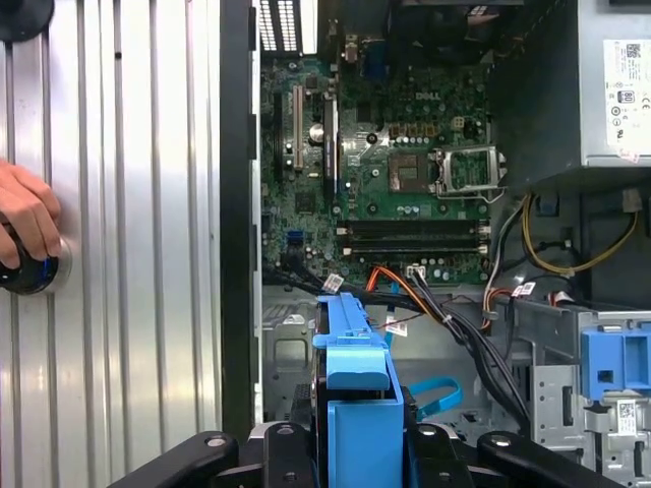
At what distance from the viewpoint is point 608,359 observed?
0.28 metres

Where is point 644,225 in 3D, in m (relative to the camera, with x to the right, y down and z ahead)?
(0.287, -0.021, 0.357)

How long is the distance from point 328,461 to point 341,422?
0.45 inches

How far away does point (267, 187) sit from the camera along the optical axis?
42.2cm

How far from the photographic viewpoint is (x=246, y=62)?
10.72 inches

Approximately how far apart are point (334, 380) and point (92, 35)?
50.5 cm

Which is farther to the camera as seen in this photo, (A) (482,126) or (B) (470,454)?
(A) (482,126)

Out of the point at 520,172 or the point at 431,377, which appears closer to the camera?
the point at 520,172

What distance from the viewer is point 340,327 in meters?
0.16

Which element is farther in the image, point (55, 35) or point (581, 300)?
point (55, 35)

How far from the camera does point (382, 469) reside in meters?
0.11

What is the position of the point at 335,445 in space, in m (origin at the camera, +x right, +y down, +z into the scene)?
(0.003, 0.056, 0.115)

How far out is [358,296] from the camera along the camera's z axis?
365 millimetres

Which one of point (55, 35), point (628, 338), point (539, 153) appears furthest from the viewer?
point (55, 35)

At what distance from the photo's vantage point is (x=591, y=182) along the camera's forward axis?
0.35 m

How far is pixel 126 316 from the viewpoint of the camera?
441 millimetres

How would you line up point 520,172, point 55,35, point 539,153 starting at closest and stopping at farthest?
point 539,153 → point 520,172 → point 55,35

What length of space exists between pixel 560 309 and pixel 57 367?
1.627 feet

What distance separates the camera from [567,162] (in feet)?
1.00

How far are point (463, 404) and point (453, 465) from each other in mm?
390

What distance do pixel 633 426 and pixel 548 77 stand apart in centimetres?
27.4

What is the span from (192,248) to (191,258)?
0.44 inches

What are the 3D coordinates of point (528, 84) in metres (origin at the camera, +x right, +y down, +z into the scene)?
(0.185, -0.148, 0.361)
